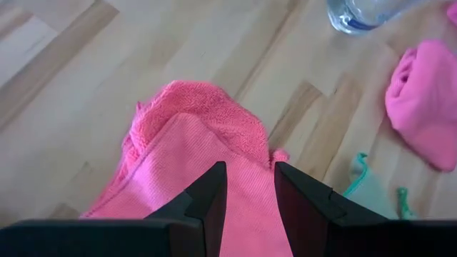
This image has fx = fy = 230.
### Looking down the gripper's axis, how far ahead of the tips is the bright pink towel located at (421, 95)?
19.9 centimeters

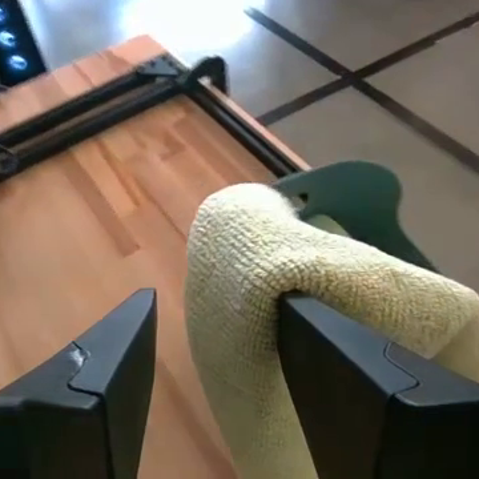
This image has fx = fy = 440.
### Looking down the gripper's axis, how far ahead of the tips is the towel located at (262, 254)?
0.6 centimeters

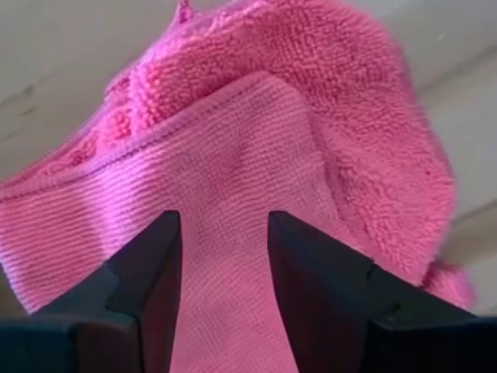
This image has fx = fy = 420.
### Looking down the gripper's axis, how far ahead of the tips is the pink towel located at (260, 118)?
4.0 centimeters

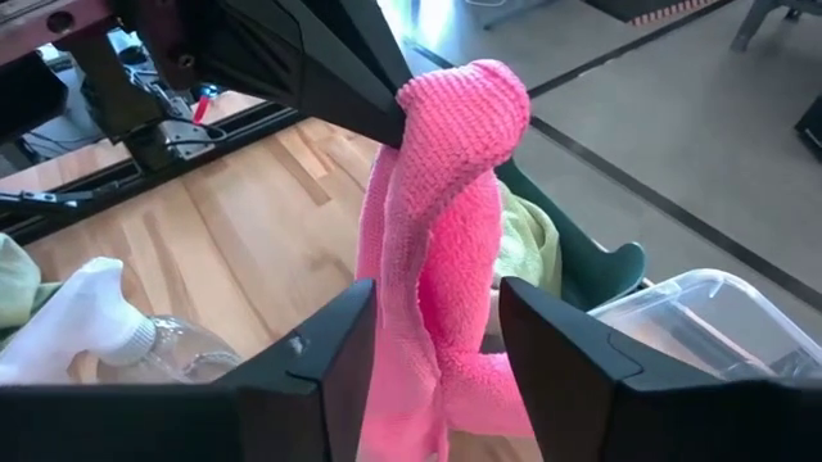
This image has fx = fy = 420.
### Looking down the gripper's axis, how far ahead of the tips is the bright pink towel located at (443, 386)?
1.2 centimeters

